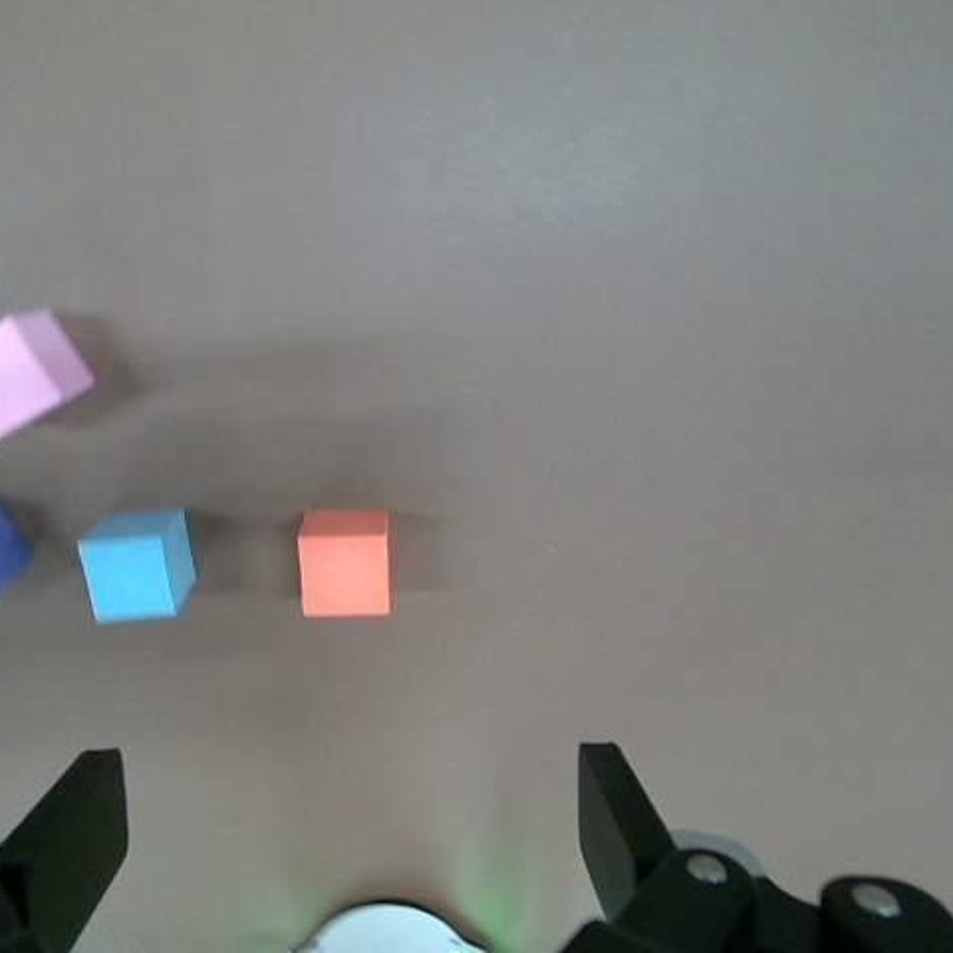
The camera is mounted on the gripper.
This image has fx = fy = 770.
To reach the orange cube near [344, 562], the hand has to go left.
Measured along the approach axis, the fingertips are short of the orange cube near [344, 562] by 0.372 meters.
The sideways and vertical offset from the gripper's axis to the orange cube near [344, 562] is 0.027 meters to the left and 0.041 meters down.
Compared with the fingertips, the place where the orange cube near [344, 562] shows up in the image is higher.
